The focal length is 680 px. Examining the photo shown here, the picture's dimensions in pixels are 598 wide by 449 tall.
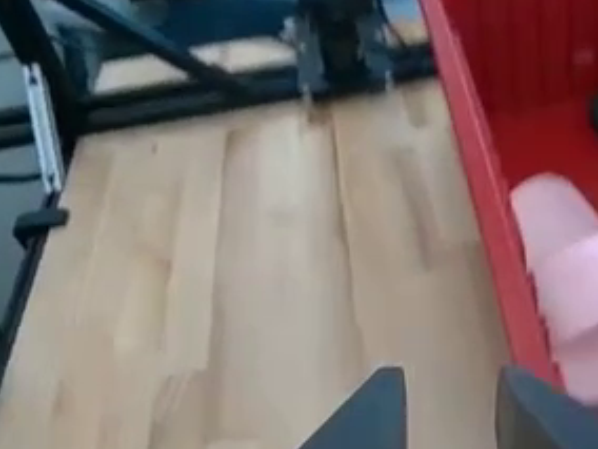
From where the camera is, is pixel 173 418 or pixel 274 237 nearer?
pixel 173 418

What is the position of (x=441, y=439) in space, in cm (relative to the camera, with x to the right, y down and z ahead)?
(11.2, 16.9, 51.7)

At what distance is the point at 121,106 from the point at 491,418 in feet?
2.162

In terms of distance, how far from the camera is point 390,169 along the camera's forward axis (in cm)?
77.5

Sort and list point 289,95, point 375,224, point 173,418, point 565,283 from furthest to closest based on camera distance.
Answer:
point 289,95 > point 375,224 > point 173,418 > point 565,283

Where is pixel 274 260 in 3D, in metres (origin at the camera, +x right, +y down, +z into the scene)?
(-0.022, 0.037, 0.708)

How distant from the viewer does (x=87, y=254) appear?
2.541 feet

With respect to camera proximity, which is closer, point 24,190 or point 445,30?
point 445,30

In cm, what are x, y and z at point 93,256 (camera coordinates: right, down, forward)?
(-21.7, 3.6, 77.2)

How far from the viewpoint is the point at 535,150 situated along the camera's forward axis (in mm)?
727

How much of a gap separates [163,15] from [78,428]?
2.560 feet

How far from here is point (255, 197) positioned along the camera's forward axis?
2.589 feet

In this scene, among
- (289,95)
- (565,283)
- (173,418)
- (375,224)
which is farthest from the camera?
(289,95)

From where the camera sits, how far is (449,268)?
646 millimetres

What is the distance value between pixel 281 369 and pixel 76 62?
1.762ft

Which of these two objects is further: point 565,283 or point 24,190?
point 24,190

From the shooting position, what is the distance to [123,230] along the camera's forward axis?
793mm

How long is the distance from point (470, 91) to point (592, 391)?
0.792ft

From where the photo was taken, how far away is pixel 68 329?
0.696 m

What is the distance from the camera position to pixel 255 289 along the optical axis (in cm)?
68.3

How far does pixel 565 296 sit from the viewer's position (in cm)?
50.3

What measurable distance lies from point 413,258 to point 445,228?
5.1cm

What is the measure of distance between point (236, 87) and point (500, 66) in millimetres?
349
